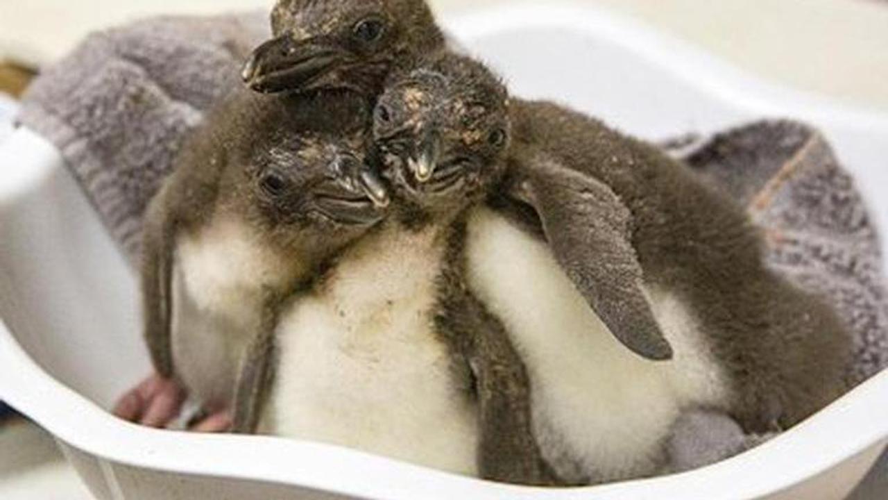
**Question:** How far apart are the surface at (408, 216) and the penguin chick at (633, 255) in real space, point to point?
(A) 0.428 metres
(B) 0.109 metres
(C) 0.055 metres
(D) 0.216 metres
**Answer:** B

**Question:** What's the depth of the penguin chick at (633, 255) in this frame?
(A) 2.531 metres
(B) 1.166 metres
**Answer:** B

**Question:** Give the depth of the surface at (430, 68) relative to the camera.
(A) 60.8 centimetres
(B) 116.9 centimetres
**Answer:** B

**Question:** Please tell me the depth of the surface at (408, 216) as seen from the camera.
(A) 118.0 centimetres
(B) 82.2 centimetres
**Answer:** A

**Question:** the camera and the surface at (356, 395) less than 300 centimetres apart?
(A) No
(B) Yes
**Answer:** B

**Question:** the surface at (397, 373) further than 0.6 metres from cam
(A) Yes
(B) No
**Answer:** A

